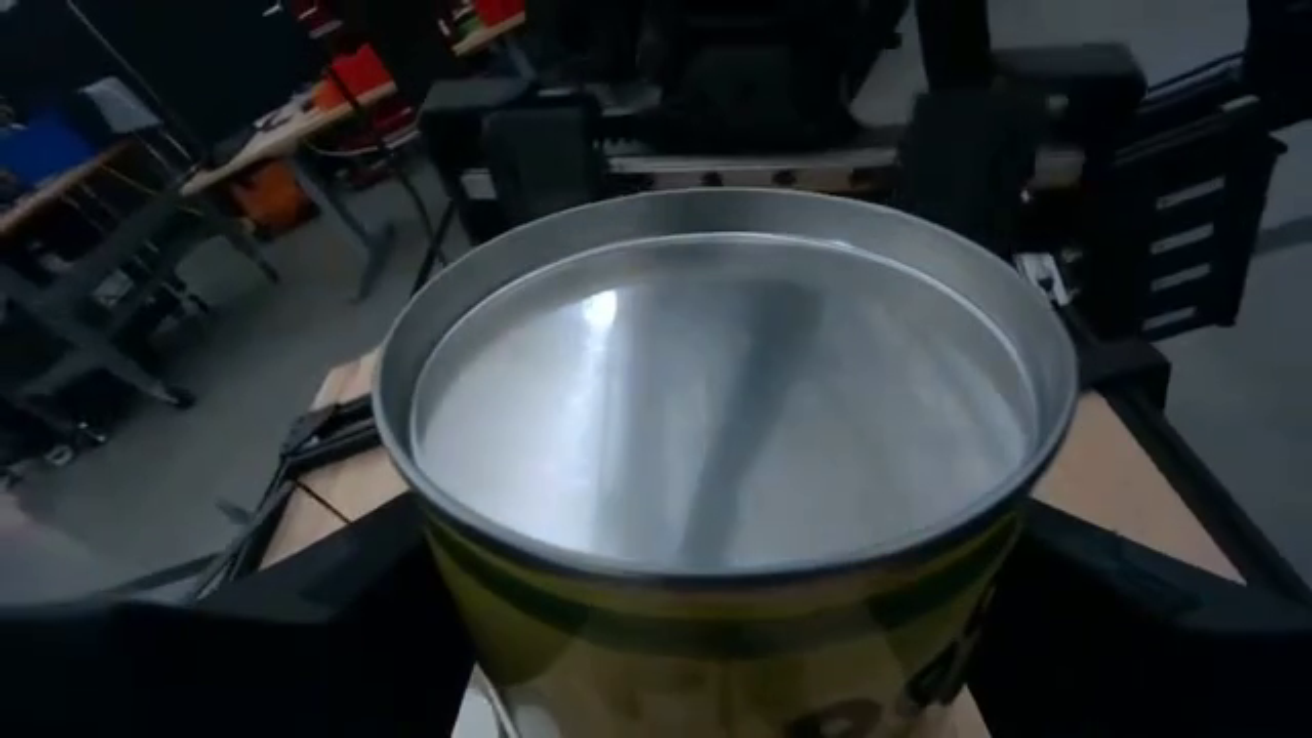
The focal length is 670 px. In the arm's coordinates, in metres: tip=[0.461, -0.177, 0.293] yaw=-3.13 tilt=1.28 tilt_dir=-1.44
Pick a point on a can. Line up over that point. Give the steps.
Can: pixel (720, 390)
Spot straight below the gripper: (721, 490)
Gap right in the image ≈ 0.009 m
Gap up in the image ≈ -0.012 m, after correcting for the viewing angle (in raw pixels, the point is above the landing spot)
Image right, in the arm's axes = (cos(yaw), sin(yaw)) = (cos(-3.13), sin(-3.13)) = (-1.000, -0.012)
Image up, in the arm's axes = (-sin(yaw), cos(yaw)) = (0.012, -1.000)
Move = gap right × image right + gap up × image up = 0.009 × (-1.000, -0.012) + (-0.012) × (0.012, -1.000) = (-0.009, 0.012) m
Goal = tip + move = (0.461, -0.177) + (-0.009, 0.012) = (0.452, -0.165) m
Length of the move = √((-0.009)² + 0.012²) = 0.015 m
Lined up to begin with (within 0.02 m)? 0.015 < 0.02, so yes
